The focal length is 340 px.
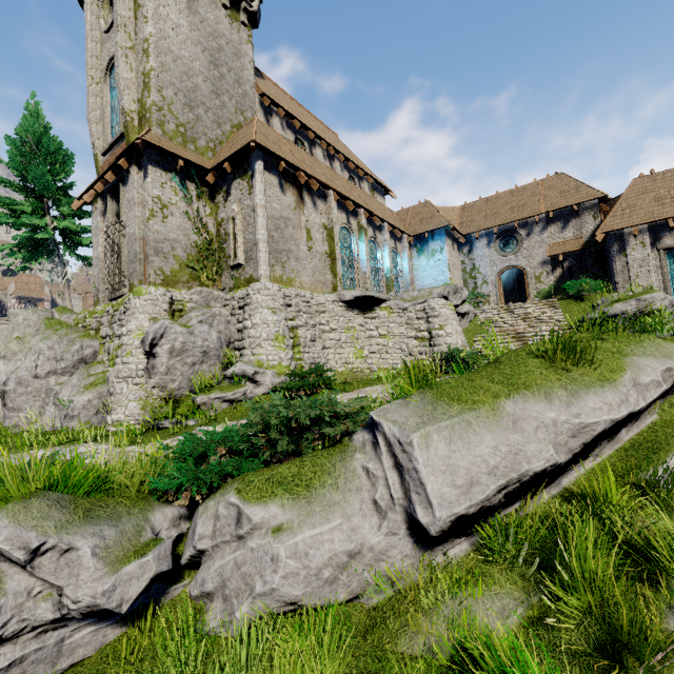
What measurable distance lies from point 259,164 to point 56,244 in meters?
14.6

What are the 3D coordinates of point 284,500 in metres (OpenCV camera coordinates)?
(-0.70, 2.21, 4.55)

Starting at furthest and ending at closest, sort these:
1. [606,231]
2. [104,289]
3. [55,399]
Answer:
[606,231] → [104,289] → [55,399]

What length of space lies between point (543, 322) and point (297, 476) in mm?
18306

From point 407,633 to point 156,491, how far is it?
12.5 feet

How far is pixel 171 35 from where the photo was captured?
1503 cm

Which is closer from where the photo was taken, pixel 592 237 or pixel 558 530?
pixel 558 530

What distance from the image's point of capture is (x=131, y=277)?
45.2 ft

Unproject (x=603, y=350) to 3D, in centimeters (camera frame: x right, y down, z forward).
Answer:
(460, 23, 580)

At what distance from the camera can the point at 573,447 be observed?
461 cm

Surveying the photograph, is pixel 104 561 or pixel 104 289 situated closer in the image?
pixel 104 561

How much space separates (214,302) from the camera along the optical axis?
14.5 meters

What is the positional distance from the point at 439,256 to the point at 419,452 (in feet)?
74.4

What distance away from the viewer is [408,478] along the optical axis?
432cm

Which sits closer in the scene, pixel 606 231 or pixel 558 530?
pixel 558 530

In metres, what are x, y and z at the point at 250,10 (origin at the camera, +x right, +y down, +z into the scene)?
(-4.82, -18.15, 18.70)

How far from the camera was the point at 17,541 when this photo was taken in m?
3.49

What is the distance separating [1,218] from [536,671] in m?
25.4

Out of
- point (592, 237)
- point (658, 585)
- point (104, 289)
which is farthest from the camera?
point (592, 237)

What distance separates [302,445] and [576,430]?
13.4ft

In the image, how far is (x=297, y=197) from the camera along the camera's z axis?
53.1 ft

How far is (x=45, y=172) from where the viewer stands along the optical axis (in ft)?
59.9

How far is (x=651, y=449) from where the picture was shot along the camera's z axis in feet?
17.7
